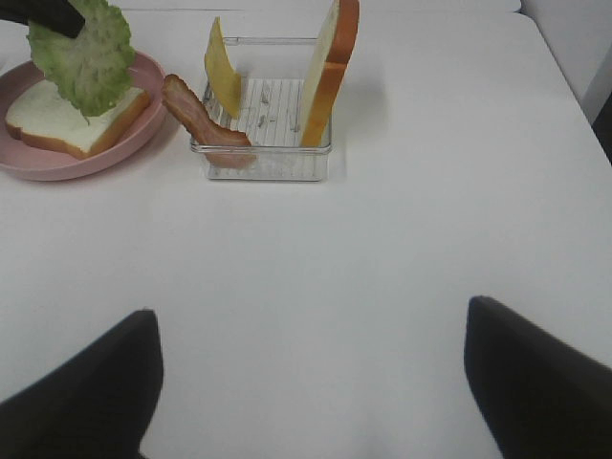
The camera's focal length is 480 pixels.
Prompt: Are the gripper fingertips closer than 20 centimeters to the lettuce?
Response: No

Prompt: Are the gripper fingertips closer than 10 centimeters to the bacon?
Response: No

